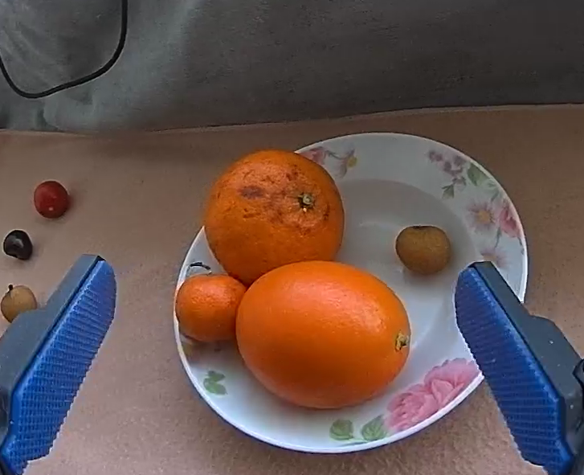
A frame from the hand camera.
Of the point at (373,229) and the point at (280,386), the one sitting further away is the point at (373,229).
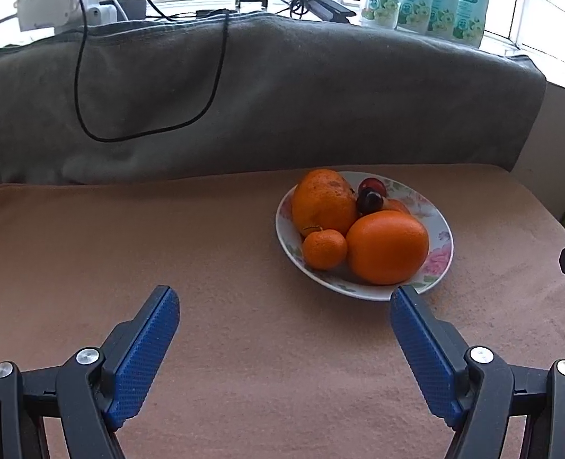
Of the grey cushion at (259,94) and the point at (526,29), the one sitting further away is the point at (526,29).
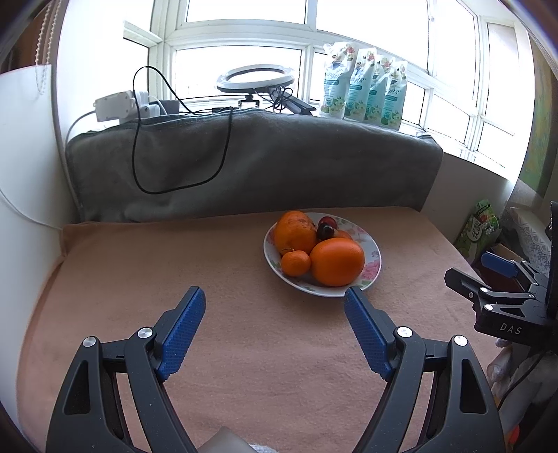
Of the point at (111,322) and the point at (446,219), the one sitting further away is the point at (446,219).
